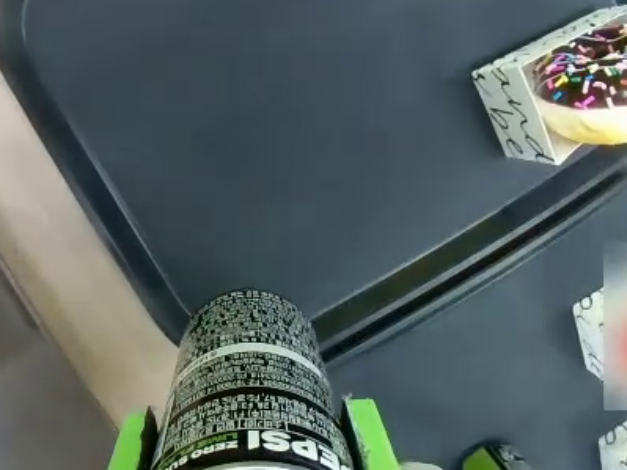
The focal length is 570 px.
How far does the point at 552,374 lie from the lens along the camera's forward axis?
0.347m

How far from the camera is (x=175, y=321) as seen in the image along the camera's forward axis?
294 millimetres

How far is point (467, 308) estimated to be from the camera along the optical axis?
0.324 meters

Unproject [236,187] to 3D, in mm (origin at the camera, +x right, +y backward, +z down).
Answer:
(-39, -286, -24)

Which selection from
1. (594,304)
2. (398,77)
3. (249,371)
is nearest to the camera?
(249,371)

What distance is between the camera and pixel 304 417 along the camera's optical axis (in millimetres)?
141

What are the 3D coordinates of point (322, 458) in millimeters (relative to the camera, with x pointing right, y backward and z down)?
(3, -127, 52)

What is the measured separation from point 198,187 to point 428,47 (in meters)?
0.141

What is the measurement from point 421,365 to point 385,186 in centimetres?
10.8

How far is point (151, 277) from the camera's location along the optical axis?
0.286m

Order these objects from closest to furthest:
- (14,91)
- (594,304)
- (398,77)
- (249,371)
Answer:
(249,371), (14,91), (398,77), (594,304)

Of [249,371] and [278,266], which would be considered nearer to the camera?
[249,371]

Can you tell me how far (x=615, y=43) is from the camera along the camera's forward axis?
245 mm

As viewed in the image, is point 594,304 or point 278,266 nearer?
point 278,266

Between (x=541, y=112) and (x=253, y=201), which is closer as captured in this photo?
(x=541, y=112)

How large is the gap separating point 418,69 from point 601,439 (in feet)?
0.967

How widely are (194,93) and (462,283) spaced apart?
0.593ft

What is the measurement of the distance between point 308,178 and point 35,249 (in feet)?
0.489

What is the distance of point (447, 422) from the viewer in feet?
1.111

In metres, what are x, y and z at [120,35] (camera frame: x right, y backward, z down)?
(-0.093, -0.259, -0.100)

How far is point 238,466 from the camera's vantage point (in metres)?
0.118

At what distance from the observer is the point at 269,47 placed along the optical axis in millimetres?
274

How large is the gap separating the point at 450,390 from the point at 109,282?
21.0 centimetres
